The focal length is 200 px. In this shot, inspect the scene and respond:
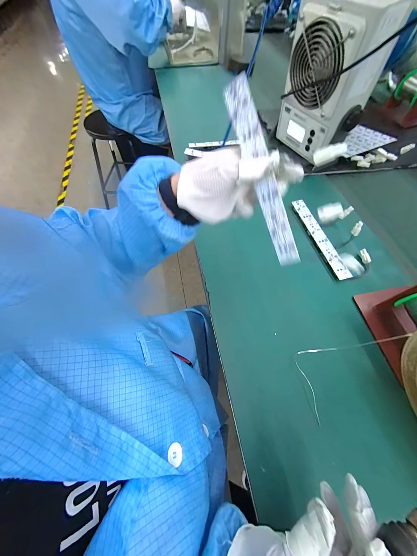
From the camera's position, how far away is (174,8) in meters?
0.802

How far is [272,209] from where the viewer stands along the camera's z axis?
0.770 ft

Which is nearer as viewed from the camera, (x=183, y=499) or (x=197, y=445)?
(x=183, y=499)

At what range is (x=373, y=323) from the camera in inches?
12.90

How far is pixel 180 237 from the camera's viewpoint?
10.58 inches

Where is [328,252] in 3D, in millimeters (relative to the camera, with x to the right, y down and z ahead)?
(223, -47, 378)

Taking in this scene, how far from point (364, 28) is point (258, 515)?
642mm

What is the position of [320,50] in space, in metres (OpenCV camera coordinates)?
(0.202, -0.408, 0.364)

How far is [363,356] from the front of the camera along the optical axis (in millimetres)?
309

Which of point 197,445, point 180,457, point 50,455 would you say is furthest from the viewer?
point 197,445

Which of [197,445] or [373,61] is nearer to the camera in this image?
[197,445]

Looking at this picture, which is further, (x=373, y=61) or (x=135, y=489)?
(x=373, y=61)

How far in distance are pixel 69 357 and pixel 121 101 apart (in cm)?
125.5

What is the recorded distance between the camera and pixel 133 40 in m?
0.731

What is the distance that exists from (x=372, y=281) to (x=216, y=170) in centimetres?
34.0

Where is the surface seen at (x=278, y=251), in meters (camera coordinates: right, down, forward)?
(0.088, -0.033, 0.254)

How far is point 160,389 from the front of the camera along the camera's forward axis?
217 mm

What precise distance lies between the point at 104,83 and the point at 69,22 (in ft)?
0.635

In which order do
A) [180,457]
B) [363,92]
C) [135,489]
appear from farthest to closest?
[363,92], [180,457], [135,489]

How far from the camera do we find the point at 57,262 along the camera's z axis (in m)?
0.191

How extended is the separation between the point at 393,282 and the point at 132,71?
3.942 feet

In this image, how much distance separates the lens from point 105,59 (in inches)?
33.34

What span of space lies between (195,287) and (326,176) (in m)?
0.831
